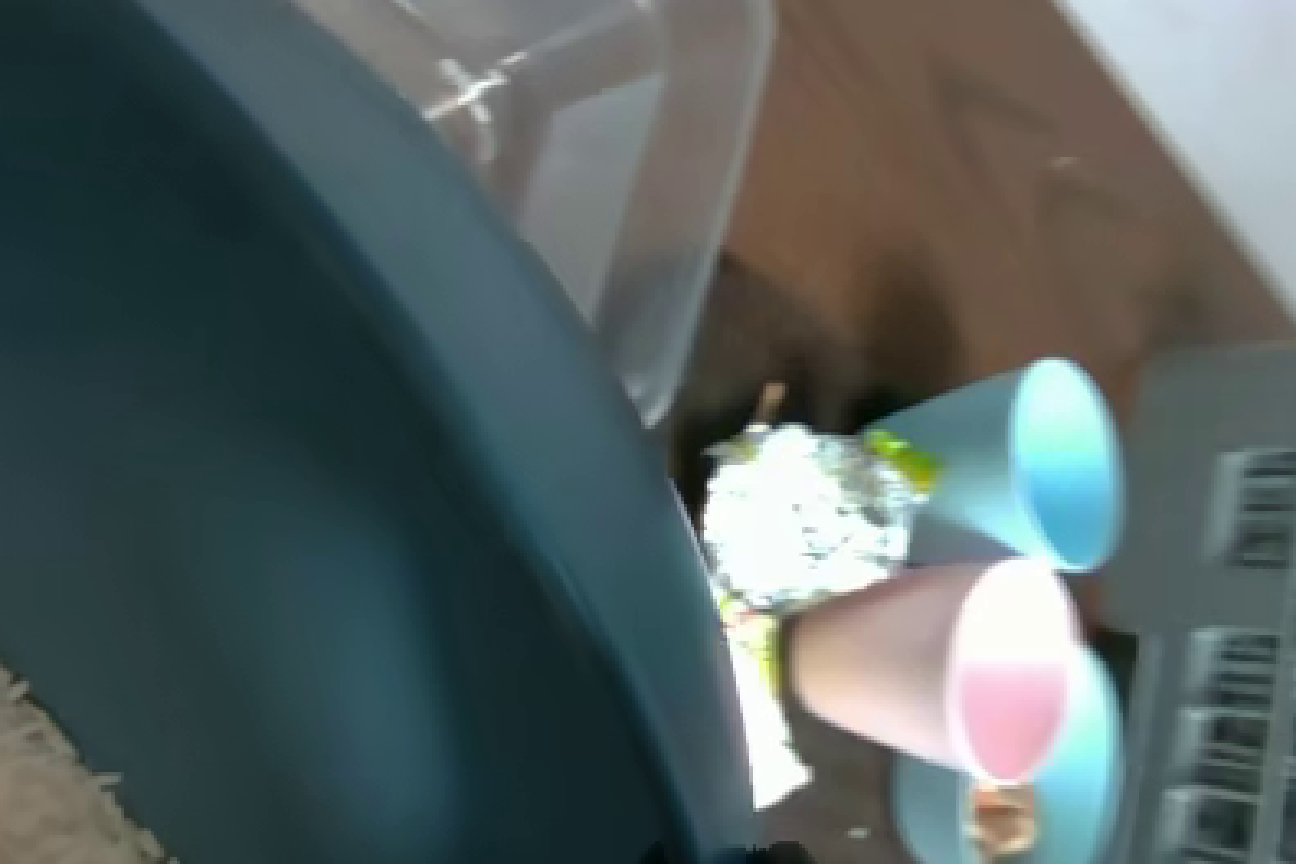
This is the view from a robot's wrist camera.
Q: Of the right or left border of the picture, which does the pink cup located at (934, 652) sit nearer to?
A: right
Q: Which side of centre, left or right, is the only one the light blue cup located at (970, 423) is absent from?
A: left
